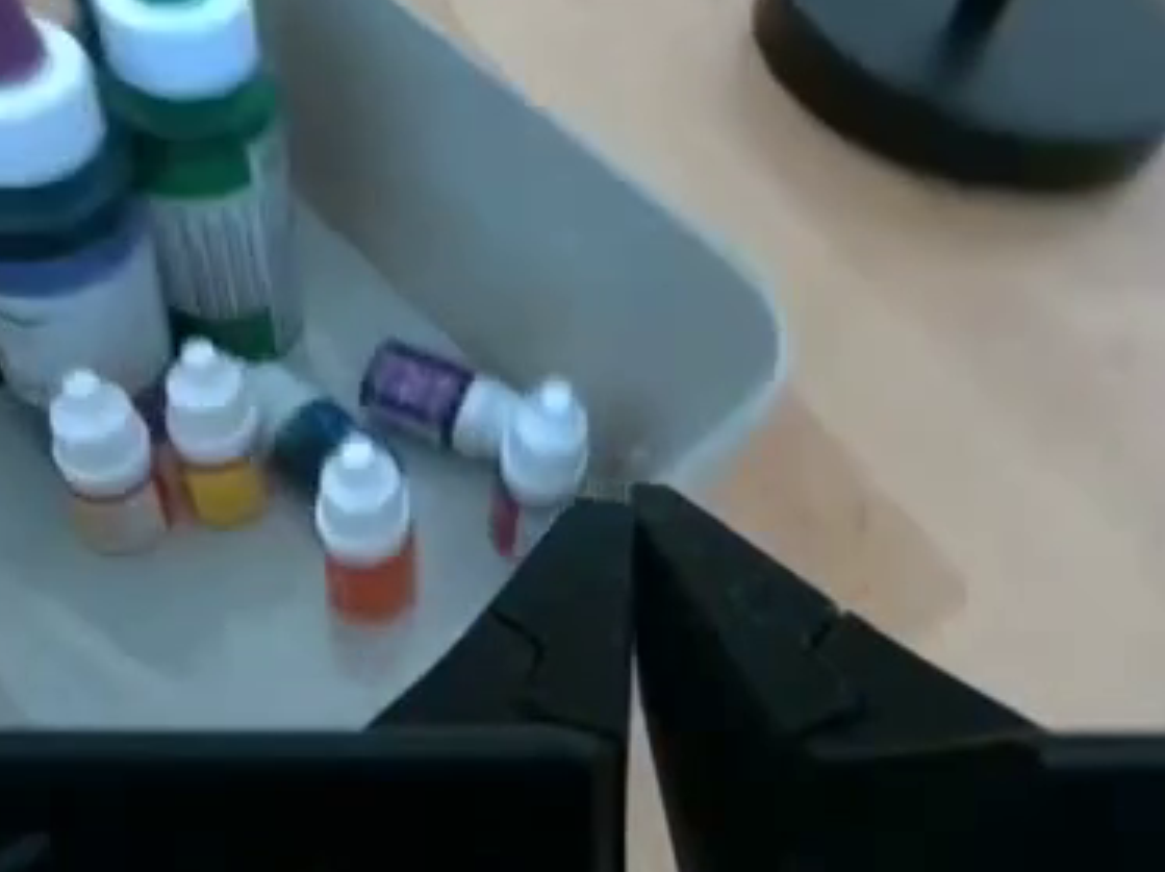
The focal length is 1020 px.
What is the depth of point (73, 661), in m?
0.200
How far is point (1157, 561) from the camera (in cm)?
24.8
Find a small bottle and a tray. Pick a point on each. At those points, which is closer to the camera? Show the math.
Small bottle: pixel (98, 426), depth: about 18.8 cm
Tray: pixel (485, 248), depth: about 23.5 cm
Depths: 18.8 < 23.5
Closer to the camera: small bottle
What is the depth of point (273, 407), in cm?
23.3
